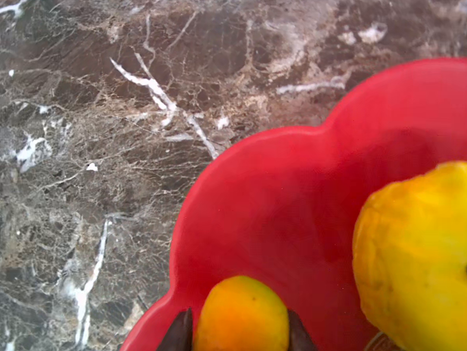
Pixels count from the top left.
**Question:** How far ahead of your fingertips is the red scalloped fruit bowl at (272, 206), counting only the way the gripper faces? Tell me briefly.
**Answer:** Something like 0.046 metres.

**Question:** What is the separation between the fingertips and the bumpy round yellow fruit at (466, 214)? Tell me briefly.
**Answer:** I'd put it at 0.083 metres.

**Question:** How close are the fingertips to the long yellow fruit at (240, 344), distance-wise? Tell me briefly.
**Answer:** approx 0.024 metres

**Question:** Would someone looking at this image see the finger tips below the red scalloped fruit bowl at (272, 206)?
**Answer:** Yes.

